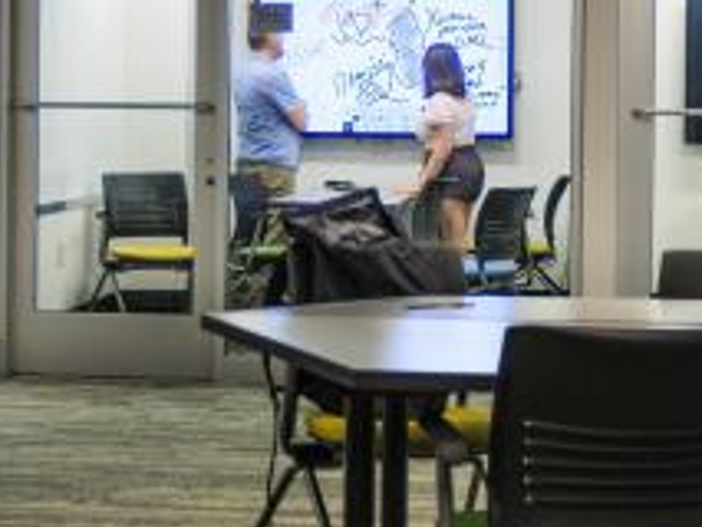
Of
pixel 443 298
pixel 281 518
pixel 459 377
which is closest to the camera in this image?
pixel 459 377

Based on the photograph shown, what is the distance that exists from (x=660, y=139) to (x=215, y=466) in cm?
250

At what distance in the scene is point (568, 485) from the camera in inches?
92.6

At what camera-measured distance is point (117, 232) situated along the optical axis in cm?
659

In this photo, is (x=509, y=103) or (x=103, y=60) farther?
(x=509, y=103)

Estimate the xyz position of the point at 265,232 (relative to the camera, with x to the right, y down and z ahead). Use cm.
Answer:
(-41, -15, 705)

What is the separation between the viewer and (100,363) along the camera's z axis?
21.6ft

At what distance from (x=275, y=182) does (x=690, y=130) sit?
197 centimetres

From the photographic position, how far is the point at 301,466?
133 inches

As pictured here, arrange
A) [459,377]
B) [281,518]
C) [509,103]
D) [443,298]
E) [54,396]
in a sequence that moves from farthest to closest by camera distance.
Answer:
[509,103] > [54,396] > [281,518] > [443,298] > [459,377]

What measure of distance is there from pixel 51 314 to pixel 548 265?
2964mm

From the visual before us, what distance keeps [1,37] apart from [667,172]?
2961 millimetres

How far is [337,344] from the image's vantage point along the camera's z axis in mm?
2756

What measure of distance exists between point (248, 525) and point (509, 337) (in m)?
2.15

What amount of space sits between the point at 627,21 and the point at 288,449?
135 inches

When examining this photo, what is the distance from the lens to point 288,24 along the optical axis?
9.15m

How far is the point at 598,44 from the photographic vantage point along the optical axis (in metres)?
6.12

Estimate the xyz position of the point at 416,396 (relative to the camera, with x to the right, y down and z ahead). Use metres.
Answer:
(0.11, 0.22, 2.49)

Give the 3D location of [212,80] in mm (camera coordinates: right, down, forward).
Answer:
(-614, -811, 6431)

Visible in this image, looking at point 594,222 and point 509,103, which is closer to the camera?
point 594,222

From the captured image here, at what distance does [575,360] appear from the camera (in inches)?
90.2

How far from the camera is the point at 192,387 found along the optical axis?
640cm

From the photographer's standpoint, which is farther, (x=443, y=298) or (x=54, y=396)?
(x=54, y=396)
